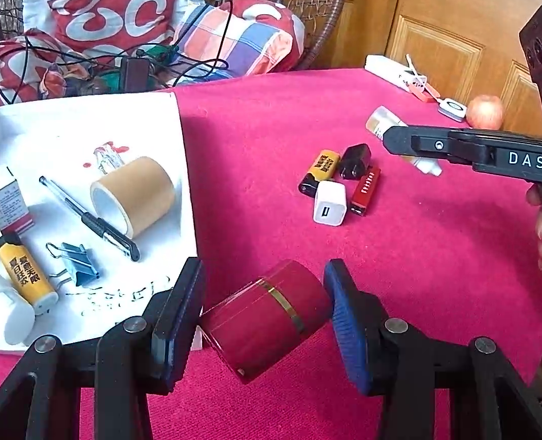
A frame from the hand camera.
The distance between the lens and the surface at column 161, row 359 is 7 centimeters.
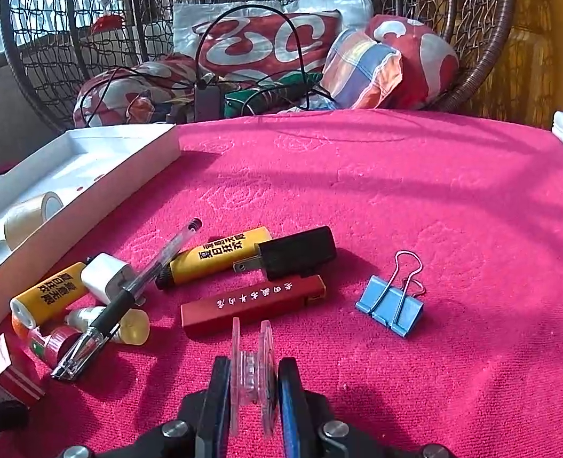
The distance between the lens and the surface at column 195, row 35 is 78 centimeters.
